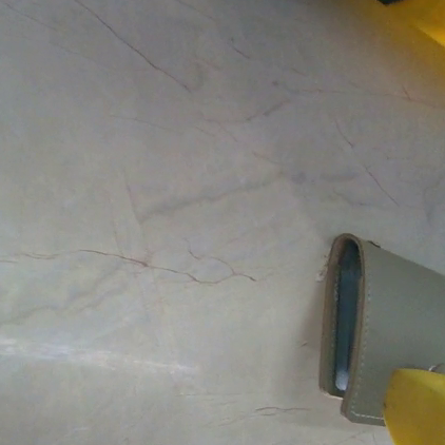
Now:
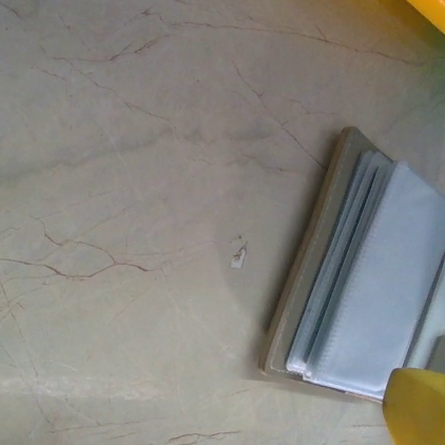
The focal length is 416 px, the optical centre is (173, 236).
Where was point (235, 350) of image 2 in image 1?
[311, 345]
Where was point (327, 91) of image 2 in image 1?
[405, 140]
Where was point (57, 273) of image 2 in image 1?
[194, 279]
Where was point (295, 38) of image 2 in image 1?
[385, 98]
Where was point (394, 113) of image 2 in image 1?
out of view
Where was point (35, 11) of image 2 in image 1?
[199, 86]
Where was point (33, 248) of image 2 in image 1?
[180, 260]
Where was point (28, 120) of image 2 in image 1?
[187, 167]
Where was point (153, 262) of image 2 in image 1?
[260, 273]
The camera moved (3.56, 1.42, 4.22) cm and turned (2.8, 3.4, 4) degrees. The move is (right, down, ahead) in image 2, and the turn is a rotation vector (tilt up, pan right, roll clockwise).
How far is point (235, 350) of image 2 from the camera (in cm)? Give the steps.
Same point in image 1: (311, 345)
Lens distortion: small
Without the rotation = (311, 345) rotated by (-2.8, -3.4, -4) degrees = (294, 356)
Parallax in x = 294 - 235 = 59 px
Pixels from centre = 294 - 173 = 121 px
Depth = (focal length * move right - pixels from centre * move ahead) / parallax = (416 * 3.56 - 121 * 4.22) / 59 = (1480.96 - 510.62) / 59 = 970.34 / 59 = 16.4 cm
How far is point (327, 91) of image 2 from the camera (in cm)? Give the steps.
Same point in image 1: (405, 140)
Lens distortion: small
Without the rotation = (405, 140) rotated by (-2.8, -3.4, -4) degrees = (365, 149)
Parallax in y = 149 - 91 = 58 px
Pixels from centre = 149 - 236 = -87 px
Depth = (focal length * move down - pixels from centre * move ahead) / parallax = (416 * 1.42 - (-87) * 4.22) / 58 = (590.72 - (-367.14)) / 58 = 957.86 / 58 = 16.5 cm
